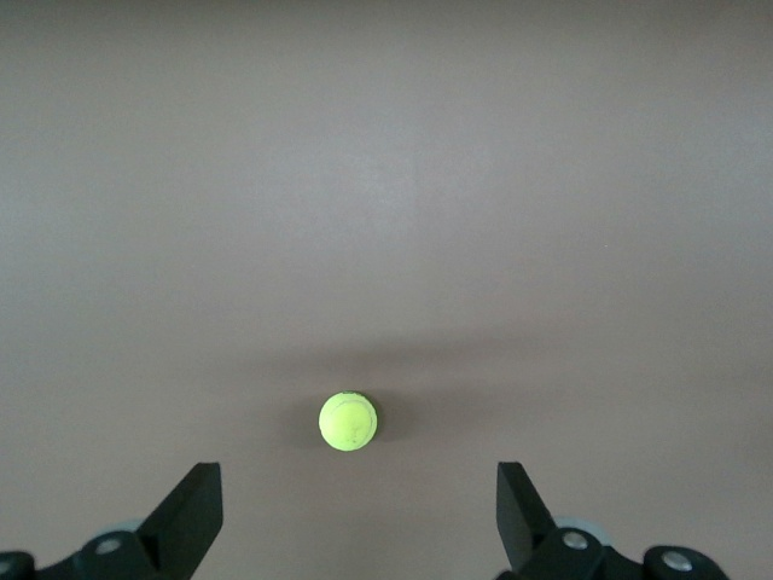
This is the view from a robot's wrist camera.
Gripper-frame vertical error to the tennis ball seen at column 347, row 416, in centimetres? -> down: 10.6cm
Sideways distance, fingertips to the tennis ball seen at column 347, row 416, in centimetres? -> left: 3.9cm
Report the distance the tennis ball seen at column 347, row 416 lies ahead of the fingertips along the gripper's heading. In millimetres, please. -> 356mm
